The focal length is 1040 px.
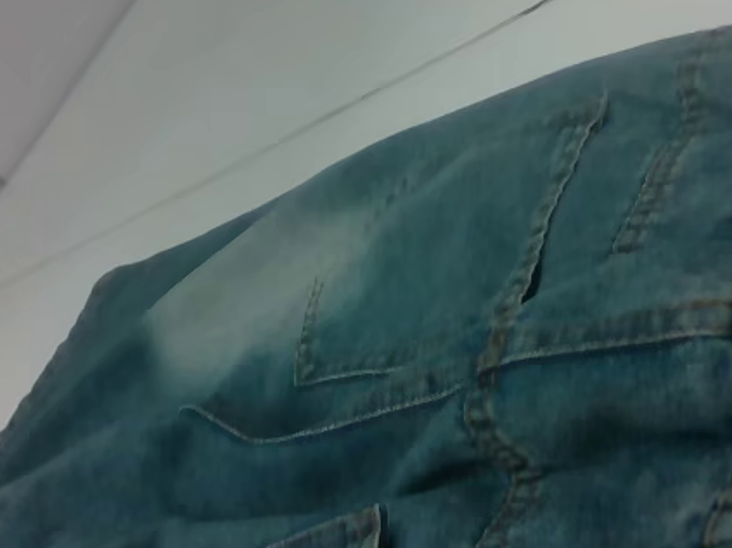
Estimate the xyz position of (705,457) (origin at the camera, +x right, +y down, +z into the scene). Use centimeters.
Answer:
(8.1, 4.4, 25.0)

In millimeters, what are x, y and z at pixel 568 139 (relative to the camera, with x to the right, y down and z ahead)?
(71, -47, 368)

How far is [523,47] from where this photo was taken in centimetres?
48.8

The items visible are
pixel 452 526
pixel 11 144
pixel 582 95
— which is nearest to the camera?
pixel 452 526

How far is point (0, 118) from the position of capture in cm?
110.0

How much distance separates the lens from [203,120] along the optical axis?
765mm

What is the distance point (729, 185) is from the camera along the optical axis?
0.29 meters

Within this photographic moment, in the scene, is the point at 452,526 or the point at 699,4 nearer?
the point at 452,526

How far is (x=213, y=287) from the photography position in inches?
20.17

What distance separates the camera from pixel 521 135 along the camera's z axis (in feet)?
1.29

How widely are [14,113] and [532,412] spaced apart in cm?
94.4

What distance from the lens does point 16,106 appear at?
3.666 feet

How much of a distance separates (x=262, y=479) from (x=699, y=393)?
149 millimetres

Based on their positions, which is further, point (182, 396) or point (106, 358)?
point (106, 358)

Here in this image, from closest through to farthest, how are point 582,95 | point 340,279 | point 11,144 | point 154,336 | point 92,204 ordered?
point 582,95, point 340,279, point 154,336, point 92,204, point 11,144

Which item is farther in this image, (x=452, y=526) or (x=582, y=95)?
(x=582, y=95)

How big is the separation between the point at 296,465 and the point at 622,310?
116 mm

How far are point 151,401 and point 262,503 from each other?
16.6 cm

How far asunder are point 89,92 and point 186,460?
0.82 meters

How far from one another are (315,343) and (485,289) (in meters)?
0.09

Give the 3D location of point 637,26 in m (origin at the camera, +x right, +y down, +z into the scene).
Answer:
(0.111, -0.101, 0.430)

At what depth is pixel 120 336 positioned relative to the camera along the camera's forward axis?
559mm

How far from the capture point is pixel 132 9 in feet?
4.12
